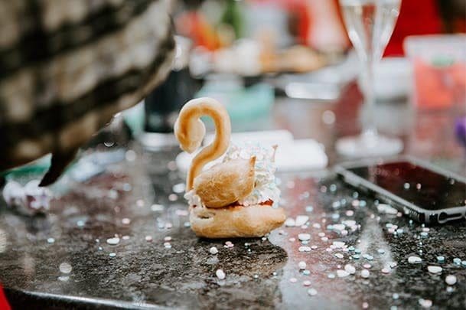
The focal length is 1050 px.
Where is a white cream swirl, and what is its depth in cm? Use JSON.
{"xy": [261, 172], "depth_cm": 83.8}
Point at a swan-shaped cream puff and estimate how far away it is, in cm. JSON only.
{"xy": [226, 181], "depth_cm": 81.8}
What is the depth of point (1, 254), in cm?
84.1
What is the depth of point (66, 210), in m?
0.927
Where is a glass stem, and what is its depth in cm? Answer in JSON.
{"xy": [369, 99], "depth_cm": 109.1}
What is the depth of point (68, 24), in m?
0.674
